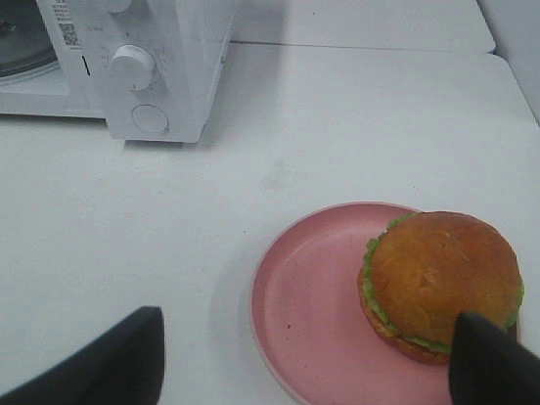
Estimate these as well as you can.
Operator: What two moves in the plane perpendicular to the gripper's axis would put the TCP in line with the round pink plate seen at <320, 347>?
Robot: 0.9 cm right; 15.2 cm down
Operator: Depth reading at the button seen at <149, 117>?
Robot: 49.7 cm
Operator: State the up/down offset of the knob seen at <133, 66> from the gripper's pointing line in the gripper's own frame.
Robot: 4.1 cm up
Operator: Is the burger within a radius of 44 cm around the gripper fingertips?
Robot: yes
